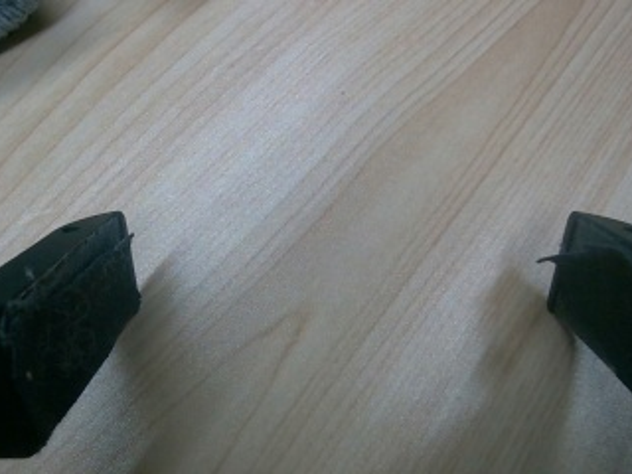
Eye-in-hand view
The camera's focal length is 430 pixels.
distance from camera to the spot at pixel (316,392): 9 centimetres
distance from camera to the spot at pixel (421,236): 10 centimetres
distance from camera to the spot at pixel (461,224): 10 centimetres
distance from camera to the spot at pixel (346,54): 12 centimetres
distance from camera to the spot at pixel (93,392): 9 centimetres
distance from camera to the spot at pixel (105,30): 13 centimetres
